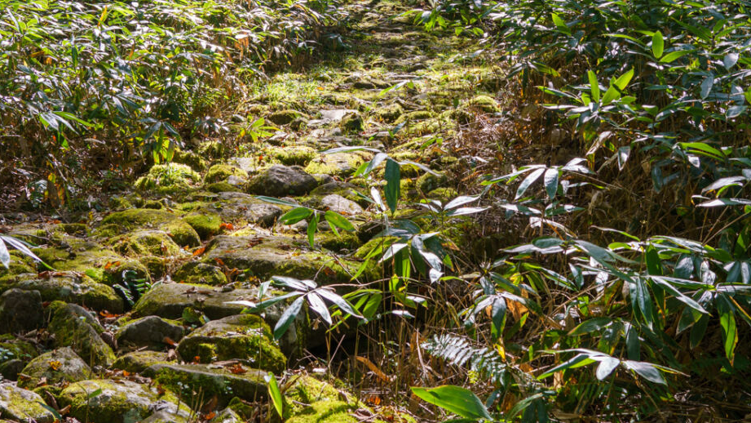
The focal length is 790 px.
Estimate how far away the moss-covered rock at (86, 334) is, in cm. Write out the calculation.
Edges: (49, 315), (115, 354)
Real span ≈ 31.4 cm
Span in the image = √((115 - 49)² + (354 - 315)²) = 77 px
Depth = focal length · real span / span in the image = 790 · 31.4 / 77 = 322.2 cm
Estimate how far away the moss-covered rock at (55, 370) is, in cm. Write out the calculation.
Edges: (19, 382), (84, 360)
Real span ≈ 25.8 cm
Span in the image = √((84 - 19)² + (382 - 360)²) = 69 px
Depth = focal length · real span / span in the image = 790 · 25.8 / 69 = 295.4 cm
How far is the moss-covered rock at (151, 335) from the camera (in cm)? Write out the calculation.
Edges: (115, 335), (185, 330)
Real span ≈ 29.5 cm
Span in the image = √((185 - 115)² + (335 - 330)²) = 70 px
Depth = focal length · real span / span in the image = 790 · 29.5 / 70 = 332.9 cm
